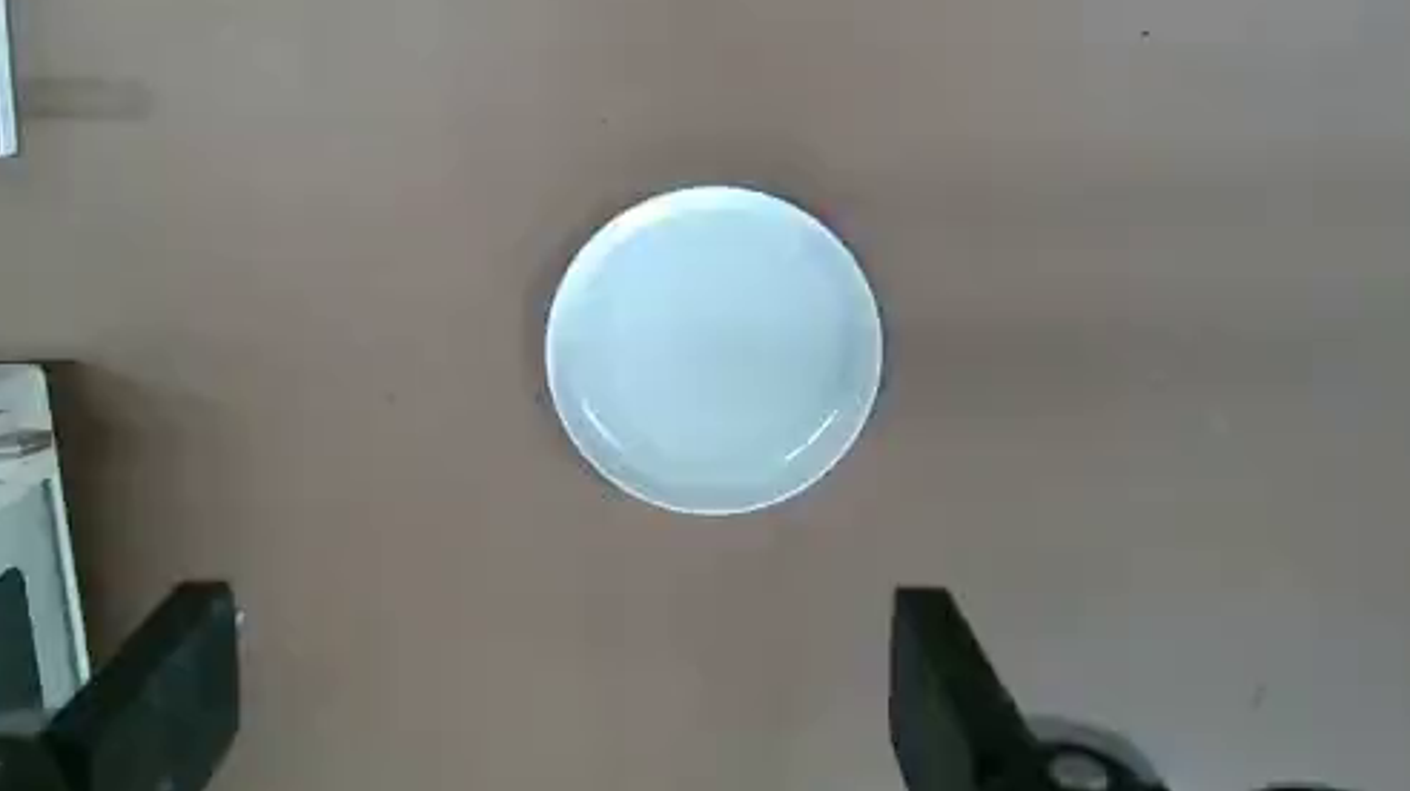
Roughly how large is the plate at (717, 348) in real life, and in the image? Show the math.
Actual size ≈ 18.5 cm
Opposite edges: (545, 351), (881, 351)
Size in the image = 881 − 545 = 336 px
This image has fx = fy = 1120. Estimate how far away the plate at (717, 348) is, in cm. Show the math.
Depth = focal length × actual size / size in the image = 1120 × 18.5 / 336 = 61.7 cm
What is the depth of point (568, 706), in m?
0.66
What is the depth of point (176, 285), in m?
0.63
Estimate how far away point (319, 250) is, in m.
0.63
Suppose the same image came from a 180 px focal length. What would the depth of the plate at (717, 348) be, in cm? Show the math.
Depth = focal length × actual size / size in the image = 180 × 18.5 / 336 = 9.9 cm
